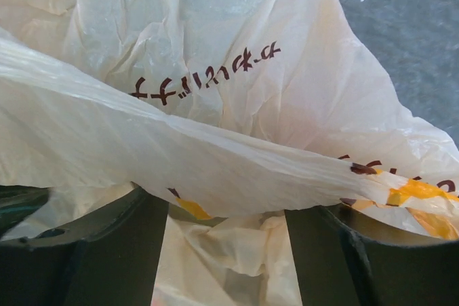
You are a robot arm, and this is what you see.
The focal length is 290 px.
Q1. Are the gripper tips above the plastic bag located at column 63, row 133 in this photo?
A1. no

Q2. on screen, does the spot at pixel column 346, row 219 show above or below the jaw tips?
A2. below

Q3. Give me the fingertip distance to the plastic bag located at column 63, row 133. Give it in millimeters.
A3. about 76 millimetres

